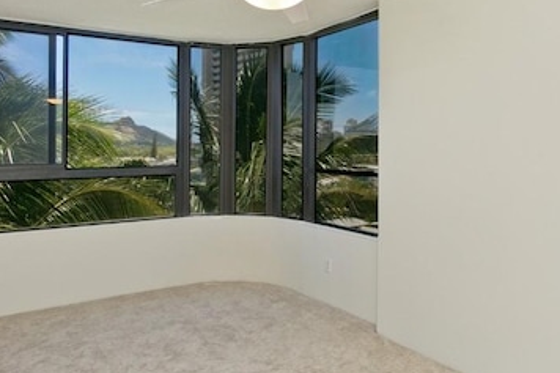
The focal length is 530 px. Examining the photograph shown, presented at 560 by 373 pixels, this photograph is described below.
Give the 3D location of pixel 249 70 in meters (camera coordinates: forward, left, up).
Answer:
(4.90, 0.29, 1.10)

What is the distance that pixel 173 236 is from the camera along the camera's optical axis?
4.75 metres

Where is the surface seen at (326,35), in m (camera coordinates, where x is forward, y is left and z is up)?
(4.30, -0.38, 1.25)

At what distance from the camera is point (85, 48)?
4.36 meters

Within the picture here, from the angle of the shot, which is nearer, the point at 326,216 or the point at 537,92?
the point at 537,92

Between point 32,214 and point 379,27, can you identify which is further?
point 32,214

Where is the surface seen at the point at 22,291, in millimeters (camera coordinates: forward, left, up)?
(4059, 1966, -798)

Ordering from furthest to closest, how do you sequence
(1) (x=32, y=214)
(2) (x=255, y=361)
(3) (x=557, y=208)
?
(1) (x=32, y=214) > (2) (x=255, y=361) > (3) (x=557, y=208)

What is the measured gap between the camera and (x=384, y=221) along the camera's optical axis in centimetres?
353

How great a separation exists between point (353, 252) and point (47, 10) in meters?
2.82

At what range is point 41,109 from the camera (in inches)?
165

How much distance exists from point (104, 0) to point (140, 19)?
1.78 ft

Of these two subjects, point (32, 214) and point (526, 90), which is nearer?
point (526, 90)

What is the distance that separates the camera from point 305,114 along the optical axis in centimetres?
451

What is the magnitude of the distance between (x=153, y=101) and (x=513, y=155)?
124 inches

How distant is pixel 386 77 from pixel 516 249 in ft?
4.49

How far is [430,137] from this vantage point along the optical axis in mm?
3166

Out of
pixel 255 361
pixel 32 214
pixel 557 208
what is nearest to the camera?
pixel 557 208

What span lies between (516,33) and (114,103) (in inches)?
128

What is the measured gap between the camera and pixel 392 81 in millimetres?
3417

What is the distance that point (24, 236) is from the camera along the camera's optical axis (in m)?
4.06

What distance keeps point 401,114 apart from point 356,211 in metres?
1.01

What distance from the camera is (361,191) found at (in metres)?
4.05
